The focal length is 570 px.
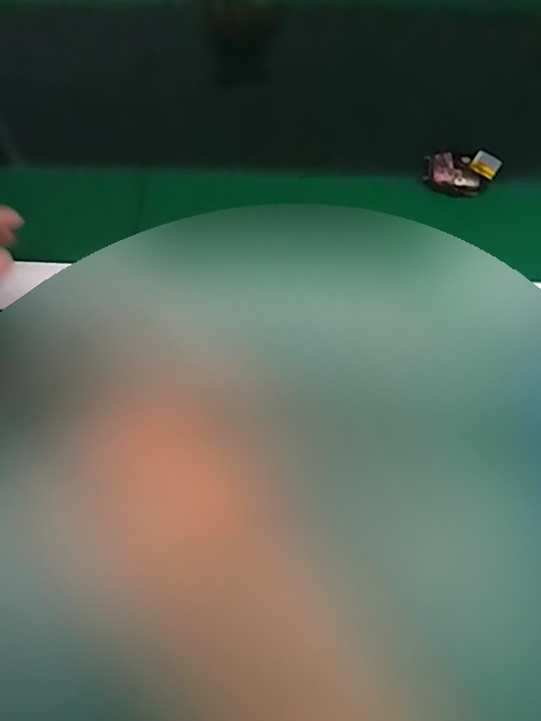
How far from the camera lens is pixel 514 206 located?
475mm

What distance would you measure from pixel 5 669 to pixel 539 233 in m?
0.531

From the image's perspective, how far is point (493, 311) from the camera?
422 millimetres

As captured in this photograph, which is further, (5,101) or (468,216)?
(5,101)

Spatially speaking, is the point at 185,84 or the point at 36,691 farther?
the point at 185,84

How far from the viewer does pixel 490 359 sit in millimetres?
426

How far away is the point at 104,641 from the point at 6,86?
0.601m

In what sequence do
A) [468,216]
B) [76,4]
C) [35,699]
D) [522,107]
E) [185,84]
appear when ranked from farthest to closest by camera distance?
[522,107], [185,84], [76,4], [468,216], [35,699]

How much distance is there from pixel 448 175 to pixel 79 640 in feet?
1.483

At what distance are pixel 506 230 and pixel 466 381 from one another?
14.2cm

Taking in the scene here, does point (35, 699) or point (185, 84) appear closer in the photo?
point (35, 699)

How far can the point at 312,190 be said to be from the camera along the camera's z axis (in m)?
0.463

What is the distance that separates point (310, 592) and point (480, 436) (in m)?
0.177

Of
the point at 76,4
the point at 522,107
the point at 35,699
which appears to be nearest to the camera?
the point at 35,699

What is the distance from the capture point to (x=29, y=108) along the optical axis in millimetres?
699

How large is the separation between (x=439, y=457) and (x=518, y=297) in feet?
0.430

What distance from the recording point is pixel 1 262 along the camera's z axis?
35.1cm

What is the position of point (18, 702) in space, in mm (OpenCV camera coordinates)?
(-179, 242, 408)

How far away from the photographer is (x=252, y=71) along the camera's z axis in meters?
1.024

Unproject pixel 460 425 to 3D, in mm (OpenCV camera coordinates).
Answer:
(141, 47, 438)

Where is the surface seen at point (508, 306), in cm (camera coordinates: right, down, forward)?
(17.1, -4.0, 42.0)

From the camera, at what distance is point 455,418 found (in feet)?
1.437

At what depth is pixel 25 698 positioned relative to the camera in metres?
0.410
